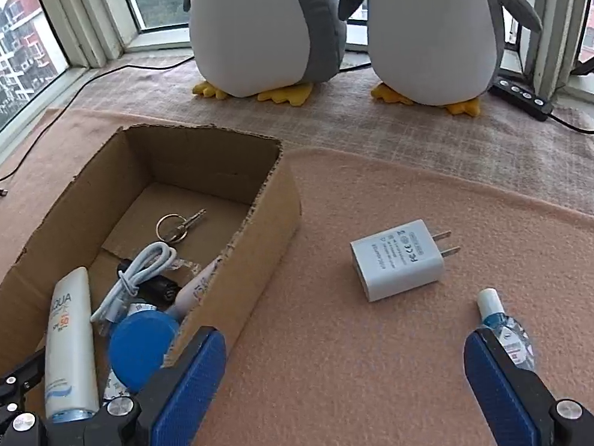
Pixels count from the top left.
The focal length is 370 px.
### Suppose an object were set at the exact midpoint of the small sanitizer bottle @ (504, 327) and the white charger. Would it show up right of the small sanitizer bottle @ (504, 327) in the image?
No

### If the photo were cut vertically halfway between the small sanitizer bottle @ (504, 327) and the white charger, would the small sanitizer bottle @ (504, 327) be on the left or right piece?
Right

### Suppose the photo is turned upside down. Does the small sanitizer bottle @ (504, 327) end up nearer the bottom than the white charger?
No

